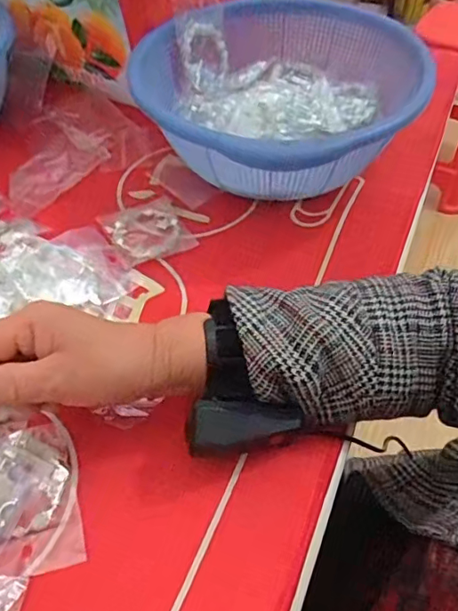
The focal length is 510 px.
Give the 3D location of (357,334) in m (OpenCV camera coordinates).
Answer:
(0.078, 0.018, 0.310)

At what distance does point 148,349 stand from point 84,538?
11.9cm

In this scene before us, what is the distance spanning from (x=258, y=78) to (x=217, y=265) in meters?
0.20

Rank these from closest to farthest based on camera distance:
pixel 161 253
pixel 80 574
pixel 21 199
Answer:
pixel 80 574
pixel 161 253
pixel 21 199

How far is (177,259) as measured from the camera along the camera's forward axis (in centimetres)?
44.0

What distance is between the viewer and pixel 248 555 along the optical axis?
0.31m

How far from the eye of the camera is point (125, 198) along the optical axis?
499 millimetres

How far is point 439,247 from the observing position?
1.85m

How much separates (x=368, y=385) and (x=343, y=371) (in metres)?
0.02

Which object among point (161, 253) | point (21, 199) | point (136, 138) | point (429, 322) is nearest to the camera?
point (429, 322)

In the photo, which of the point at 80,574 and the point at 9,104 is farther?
the point at 9,104

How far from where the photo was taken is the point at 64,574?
28.2 centimetres

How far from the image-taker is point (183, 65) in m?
0.51

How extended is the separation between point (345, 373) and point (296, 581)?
13.4 cm

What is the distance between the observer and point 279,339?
301mm

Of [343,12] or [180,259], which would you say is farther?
[343,12]

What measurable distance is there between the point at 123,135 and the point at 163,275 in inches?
8.01

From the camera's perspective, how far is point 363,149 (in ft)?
1.29

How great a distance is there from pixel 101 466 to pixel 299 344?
0.492 ft

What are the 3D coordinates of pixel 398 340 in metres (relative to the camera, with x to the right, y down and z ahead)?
(0.105, 0.022, 0.314)

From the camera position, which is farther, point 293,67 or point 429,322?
point 293,67

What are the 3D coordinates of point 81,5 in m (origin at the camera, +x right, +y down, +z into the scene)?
(-0.142, -0.288, 0.514)

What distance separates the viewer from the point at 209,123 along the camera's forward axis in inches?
18.24
